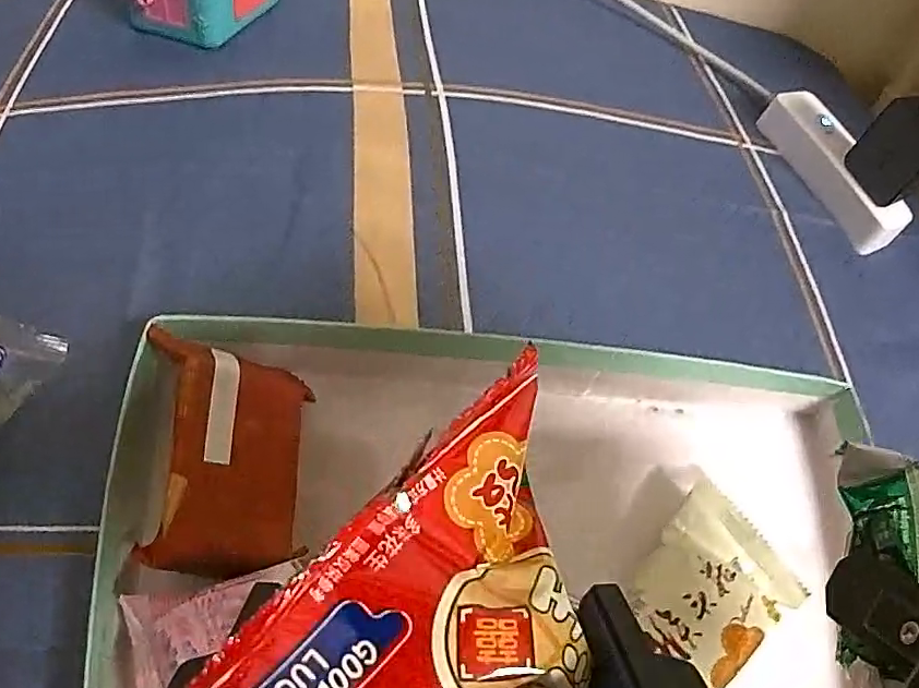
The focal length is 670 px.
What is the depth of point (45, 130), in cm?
27.6
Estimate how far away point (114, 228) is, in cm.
25.9
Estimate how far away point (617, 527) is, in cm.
24.1
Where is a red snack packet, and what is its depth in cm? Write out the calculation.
Position in the image: (436, 602)
Opposite edges: (357, 516), (522, 684)
Size in pixels = sqrt((522 - 357)**2 + (684 - 516)**2) = 235 px
Physical size ~ 3.3 cm
Distance from the camera = focal length * physical size / size in pixels = 670 * 3.3 / 235 = 9.4 cm
